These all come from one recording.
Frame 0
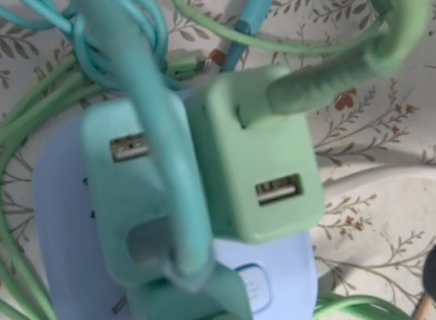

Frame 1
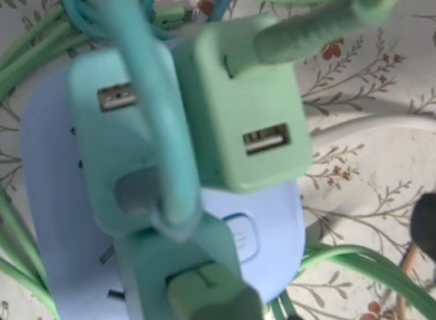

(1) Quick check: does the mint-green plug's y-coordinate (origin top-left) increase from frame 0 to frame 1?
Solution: no
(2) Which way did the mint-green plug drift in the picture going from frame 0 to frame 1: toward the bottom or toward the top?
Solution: toward the top
